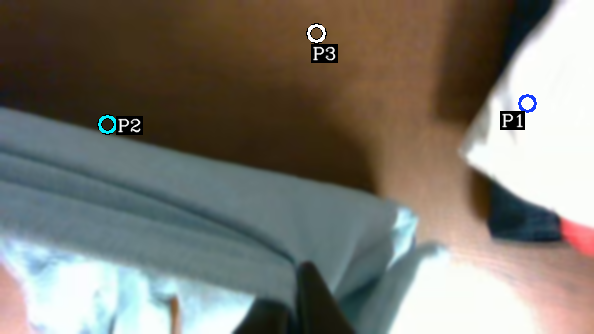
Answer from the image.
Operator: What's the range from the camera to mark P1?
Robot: 0.200 m
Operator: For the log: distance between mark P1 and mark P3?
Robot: 0.179 m
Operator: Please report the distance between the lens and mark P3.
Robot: 0.282 m
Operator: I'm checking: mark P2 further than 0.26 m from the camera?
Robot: yes
